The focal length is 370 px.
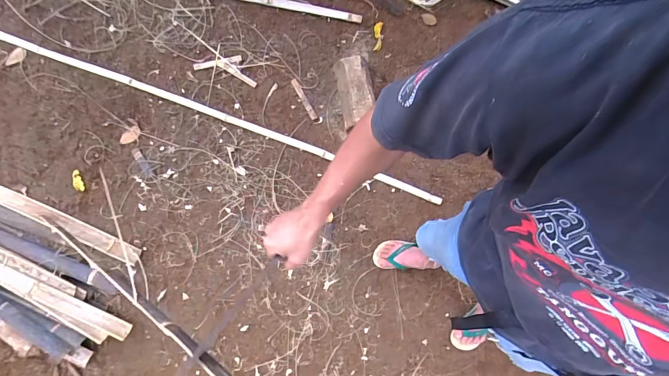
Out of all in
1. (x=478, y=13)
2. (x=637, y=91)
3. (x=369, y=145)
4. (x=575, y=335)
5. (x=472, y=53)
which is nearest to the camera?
(x=637, y=91)

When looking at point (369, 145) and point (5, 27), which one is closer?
point (369, 145)

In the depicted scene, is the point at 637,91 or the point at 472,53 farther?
the point at 472,53

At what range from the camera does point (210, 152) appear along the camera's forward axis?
4.883 feet

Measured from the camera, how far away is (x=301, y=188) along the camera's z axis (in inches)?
57.25

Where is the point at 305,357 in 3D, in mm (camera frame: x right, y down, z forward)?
(-109, 632, 1384)

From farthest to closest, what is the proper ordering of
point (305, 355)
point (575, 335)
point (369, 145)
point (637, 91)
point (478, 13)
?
point (478, 13) → point (305, 355) → point (369, 145) → point (575, 335) → point (637, 91)

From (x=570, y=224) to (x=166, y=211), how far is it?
144.7 cm

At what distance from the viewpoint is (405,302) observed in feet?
4.616

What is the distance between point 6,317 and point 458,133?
65.24 inches

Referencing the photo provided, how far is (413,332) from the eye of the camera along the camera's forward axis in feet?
4.564

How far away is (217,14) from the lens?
1.602 meters

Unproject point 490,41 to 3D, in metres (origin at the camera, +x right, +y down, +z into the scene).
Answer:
(0.110, -0.103, 0.259)

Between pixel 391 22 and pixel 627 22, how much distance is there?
1.479 m

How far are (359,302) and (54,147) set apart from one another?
53.83 inches

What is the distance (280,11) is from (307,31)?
0.154 meters

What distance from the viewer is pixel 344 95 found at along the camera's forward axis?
1476 millimetres

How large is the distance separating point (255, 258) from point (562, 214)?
125.5 cm

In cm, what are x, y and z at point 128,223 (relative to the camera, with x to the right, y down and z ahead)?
(-81.6, 13.9, 144.9)

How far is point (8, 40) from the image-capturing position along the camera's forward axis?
1565 mm

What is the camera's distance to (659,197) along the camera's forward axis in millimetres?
209

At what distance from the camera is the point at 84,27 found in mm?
1604

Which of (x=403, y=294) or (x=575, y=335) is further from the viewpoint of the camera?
(x=403, y=294)
